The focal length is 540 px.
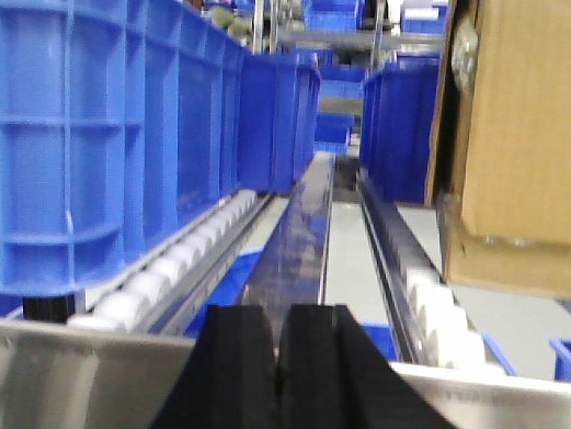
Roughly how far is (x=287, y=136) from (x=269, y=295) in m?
0.389

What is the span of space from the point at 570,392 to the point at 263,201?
494 millimetres

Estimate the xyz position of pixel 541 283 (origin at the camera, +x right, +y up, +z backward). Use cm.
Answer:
(15.9, -4.3, -34.1)

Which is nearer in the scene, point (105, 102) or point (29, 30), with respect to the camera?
point (29, 30)

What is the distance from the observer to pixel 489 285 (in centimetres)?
34.9

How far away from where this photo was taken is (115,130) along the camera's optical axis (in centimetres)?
28.3

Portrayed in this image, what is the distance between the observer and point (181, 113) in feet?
1.312

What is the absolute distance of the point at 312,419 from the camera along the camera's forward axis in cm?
8.2

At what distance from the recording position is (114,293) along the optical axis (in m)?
0.334

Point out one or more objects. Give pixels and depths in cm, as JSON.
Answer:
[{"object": "brown cardboard box", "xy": [534, 116], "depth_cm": 31.7}]

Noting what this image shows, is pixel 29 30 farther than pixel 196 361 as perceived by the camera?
Yes

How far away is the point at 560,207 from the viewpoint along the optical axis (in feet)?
1.054

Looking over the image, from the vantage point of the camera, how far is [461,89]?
338mm

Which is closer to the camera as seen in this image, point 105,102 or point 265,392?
point 265,392

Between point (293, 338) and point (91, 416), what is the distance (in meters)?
0.154

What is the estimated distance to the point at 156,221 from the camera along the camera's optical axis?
0.357 metres

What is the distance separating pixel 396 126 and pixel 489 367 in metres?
0.439

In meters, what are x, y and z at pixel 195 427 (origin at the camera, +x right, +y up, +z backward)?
(-0.013, -0.030, -0.078)
